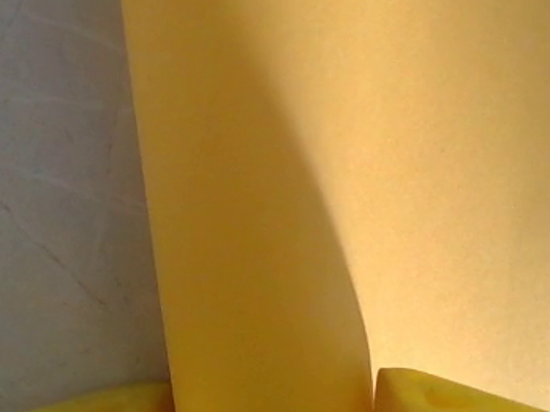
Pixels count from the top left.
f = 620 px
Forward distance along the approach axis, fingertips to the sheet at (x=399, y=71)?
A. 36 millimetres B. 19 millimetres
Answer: B
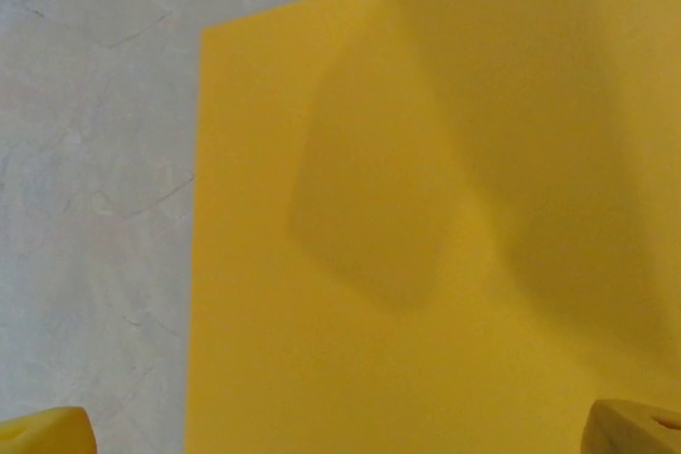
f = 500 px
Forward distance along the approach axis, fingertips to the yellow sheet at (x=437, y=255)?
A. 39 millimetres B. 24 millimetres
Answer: A
